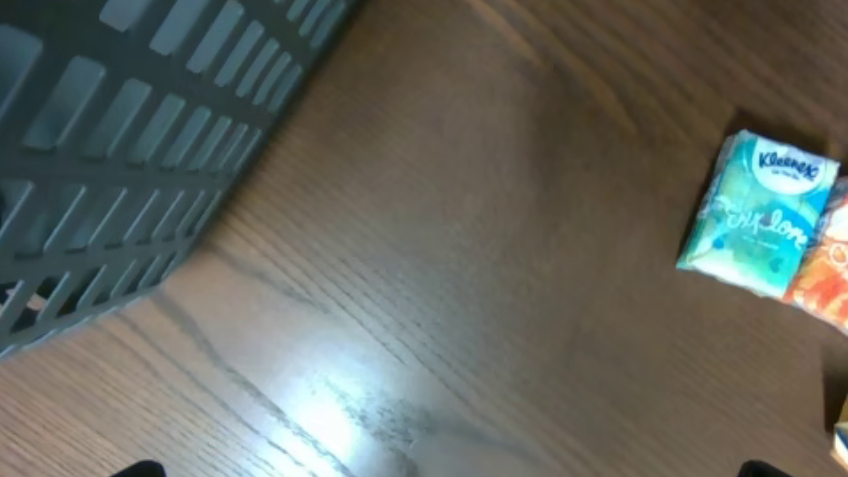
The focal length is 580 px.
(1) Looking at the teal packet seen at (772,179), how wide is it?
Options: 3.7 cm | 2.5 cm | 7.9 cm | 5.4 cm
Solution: 5.4 cm
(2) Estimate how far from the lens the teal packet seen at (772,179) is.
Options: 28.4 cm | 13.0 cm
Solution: 28.4 cm
